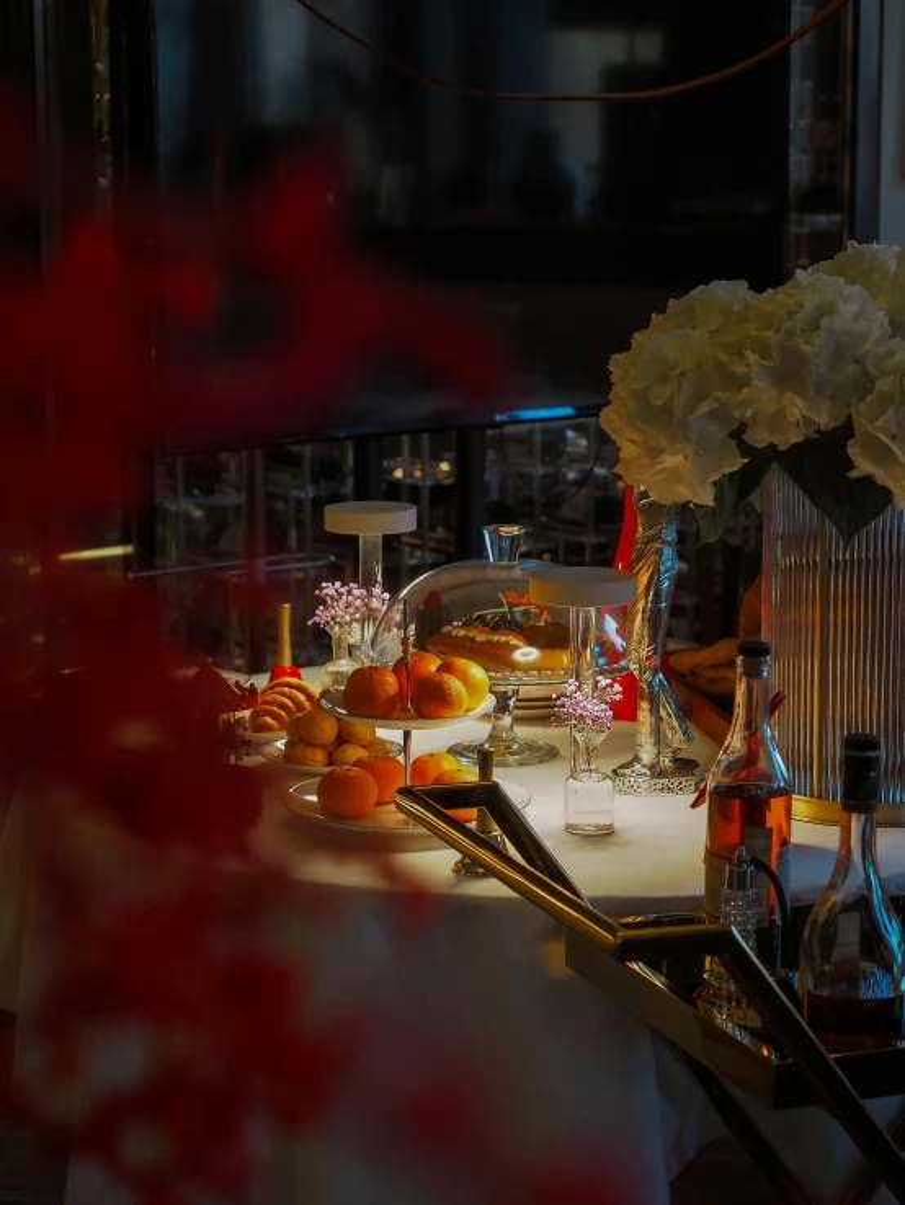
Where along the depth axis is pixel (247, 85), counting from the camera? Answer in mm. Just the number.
3846

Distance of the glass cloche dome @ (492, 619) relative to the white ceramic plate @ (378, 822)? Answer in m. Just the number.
0.513

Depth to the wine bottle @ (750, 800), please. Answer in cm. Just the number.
231.8

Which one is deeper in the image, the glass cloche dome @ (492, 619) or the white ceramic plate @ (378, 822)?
glass cloche dome

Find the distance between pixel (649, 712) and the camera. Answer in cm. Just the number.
282.4

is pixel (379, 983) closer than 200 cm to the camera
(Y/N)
N.

